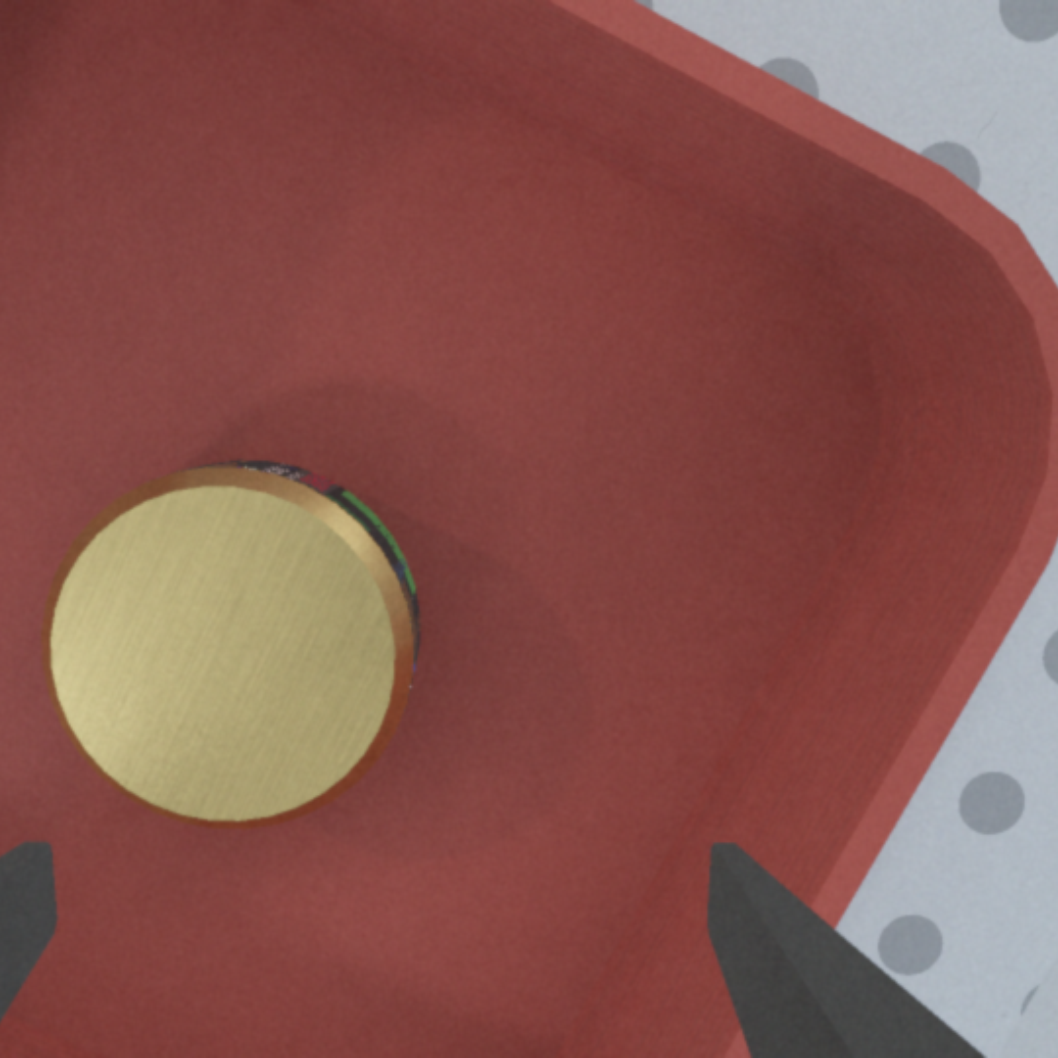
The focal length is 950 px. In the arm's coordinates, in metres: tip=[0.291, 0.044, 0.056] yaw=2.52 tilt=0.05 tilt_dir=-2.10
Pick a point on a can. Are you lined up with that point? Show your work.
Can: at (232, 643)
Where the gripper would land: (433, 617)
Error right in the image ≈ -0.043 m
Error up in the image ≈ 0.002 m
Image right, in the arm's axes = (cos(yaw), sin(yaw)) = (cos(2.52), sin(2.52)) = (-0.813, 0.582)
Image up, in the arm's axes = (-sin(yaw), cos(yaw)) = (-0.582, -0.813)
Move = error right · image right + error up · image up = -0.043 · (-0.813, 0.582) + 0.002 · (-0.582, -0.813) = (0.034, -0.027) m
Target = tip + move = (0.291, 0.044) + (0.034, -0.027) = (0.325, 0.017) m
Distance to move = √(0.034² + (-0.027)²) = 0.043 m
Lined up (within 0.02 m)? 0.043 ≥ 0.02, so no
